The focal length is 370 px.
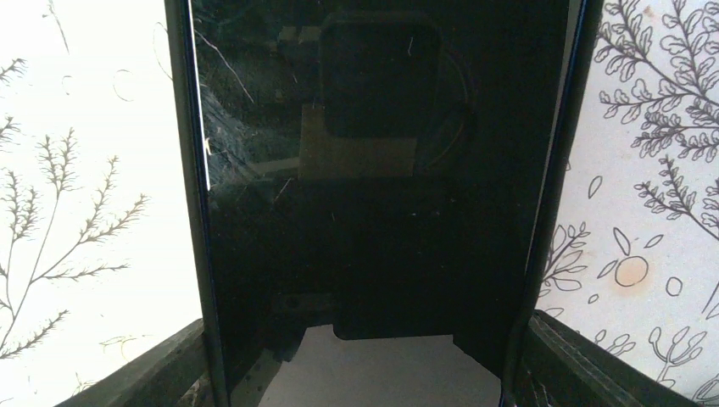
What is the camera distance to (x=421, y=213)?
0.276 feet

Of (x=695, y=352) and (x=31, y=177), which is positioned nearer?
(x=31, y=177)

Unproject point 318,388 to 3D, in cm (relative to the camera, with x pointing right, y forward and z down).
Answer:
(-1.2, 9.9, 5.0)

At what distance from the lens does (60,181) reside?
82 millimetres

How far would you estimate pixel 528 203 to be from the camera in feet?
0.277

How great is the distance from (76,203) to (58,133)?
0.053ft

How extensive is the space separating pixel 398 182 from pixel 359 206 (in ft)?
0.034

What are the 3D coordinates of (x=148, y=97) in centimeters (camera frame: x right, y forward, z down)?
(-4.5, 7.7, -2.3)

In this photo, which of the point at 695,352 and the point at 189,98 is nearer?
the point at 189,98

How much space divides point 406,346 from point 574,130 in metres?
0.066

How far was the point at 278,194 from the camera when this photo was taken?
8.2 cm

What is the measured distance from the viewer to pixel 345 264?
0.287 ft

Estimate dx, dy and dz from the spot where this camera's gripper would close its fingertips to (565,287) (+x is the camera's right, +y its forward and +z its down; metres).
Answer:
(0.052, 0.001, -0.012)

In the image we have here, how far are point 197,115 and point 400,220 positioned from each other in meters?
0.050

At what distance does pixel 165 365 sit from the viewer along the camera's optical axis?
6.5cm

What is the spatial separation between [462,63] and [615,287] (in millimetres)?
74

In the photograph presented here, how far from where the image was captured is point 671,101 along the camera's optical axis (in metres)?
0.081

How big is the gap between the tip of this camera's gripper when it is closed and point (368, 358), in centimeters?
0.6

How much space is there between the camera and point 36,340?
95 millimetres

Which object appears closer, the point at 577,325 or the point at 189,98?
the point at 189,98

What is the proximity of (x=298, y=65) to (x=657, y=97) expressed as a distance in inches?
3.13

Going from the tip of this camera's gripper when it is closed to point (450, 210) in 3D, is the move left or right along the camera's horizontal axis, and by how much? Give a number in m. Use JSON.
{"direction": "right", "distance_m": 0.019}

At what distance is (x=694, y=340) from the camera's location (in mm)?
103

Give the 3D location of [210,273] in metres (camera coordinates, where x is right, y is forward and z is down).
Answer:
(-0.036, 0.087, 0.016)
